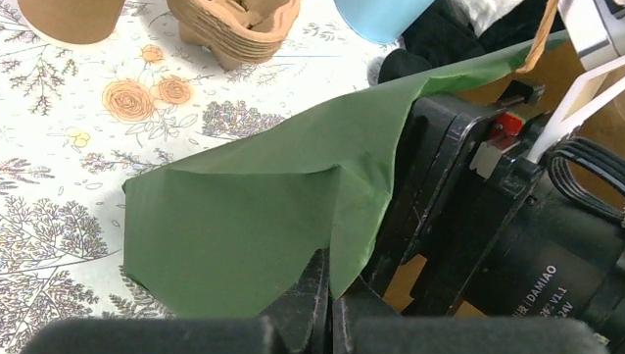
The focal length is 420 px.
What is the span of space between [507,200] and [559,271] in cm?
3.4

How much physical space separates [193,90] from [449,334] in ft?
1.29

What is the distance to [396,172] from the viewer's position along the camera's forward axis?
0.408 feet

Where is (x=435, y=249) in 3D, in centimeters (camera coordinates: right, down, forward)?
(4.3, 2.5, 14.2)

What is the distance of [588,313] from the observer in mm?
124

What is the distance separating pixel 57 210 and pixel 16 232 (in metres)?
0.03

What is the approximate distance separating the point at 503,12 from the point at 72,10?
0.52 meters

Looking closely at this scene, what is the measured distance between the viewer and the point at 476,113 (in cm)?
11.9

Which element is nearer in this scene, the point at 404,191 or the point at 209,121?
the point at 404,191

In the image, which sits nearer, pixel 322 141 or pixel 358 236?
pixel 358 236

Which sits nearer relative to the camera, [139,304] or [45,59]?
[139,304]

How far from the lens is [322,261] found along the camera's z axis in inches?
4.88

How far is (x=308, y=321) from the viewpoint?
0.266ft

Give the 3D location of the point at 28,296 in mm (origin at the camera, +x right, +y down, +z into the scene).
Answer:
(-179, 76, 272)

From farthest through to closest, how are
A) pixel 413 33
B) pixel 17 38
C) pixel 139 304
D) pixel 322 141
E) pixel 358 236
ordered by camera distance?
1. pixel 413 33
2. pixel 17 38
3. pixel 139 304
4. pixel 322 141
5. pixel 358 236

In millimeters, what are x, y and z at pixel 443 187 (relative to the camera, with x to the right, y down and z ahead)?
(39, 3, 121)

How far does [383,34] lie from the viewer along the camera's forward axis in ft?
1.83

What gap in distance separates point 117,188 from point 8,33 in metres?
0.14

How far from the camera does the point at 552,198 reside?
14.3cm

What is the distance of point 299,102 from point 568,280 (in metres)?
0.36

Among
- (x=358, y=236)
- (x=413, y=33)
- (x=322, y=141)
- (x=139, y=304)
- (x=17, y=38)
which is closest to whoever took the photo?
(x=358, y=236)

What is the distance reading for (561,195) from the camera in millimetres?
143

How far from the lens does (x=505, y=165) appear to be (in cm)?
12.1
